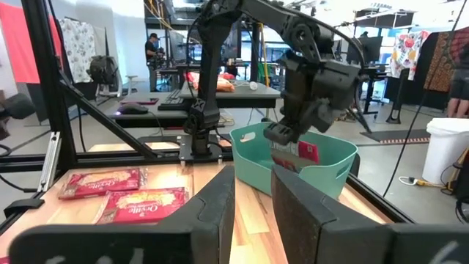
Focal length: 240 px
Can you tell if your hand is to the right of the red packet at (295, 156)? No.
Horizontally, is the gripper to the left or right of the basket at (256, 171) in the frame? Left.
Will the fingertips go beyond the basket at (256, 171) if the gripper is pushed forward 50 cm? Yes.
